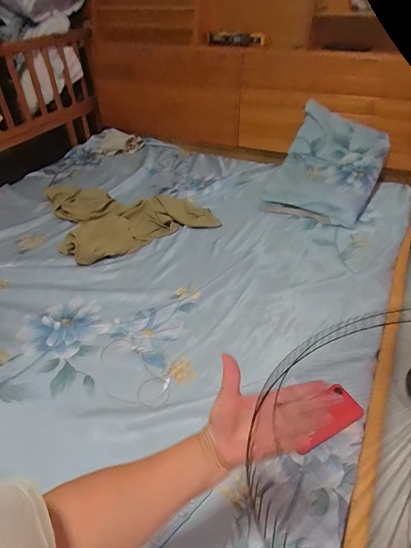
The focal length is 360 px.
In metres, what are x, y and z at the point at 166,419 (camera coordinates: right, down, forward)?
(-0.073, 0.274, 0.676)

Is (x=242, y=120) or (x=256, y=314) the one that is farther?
(x=242, y=120)

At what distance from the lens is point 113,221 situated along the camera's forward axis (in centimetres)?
116.3

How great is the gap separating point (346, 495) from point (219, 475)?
12.53 inches

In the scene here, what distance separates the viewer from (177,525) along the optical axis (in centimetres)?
55.7

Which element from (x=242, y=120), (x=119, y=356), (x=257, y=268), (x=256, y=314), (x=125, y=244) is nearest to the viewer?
(x=119, y=356)

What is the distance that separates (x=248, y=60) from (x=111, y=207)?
0.75 meters

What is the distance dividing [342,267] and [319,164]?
47.6cm

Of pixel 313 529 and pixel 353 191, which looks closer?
pixel 313 529

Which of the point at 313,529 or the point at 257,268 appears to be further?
the point at 257,268

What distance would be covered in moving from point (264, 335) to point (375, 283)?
350 mm

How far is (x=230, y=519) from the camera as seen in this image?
561mm

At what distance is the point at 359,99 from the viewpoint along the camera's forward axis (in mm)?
1280

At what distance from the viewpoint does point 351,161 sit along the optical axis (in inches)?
48.75

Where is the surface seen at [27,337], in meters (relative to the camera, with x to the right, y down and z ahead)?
(-0.423, 0.150, 0.855)

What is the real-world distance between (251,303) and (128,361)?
13.29 inches

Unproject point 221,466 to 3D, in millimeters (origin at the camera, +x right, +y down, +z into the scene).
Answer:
(18, 217, 405)

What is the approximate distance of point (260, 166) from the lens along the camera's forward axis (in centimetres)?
153.5

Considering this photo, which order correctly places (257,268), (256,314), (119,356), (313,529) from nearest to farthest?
(313,529) → (119,356) → (256,314) → (257,268)

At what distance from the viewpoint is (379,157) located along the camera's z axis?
124.4cm

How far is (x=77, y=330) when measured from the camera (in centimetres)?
85.5

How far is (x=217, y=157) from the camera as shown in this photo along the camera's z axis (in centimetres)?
157.8

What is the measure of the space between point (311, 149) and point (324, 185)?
16.7 cm
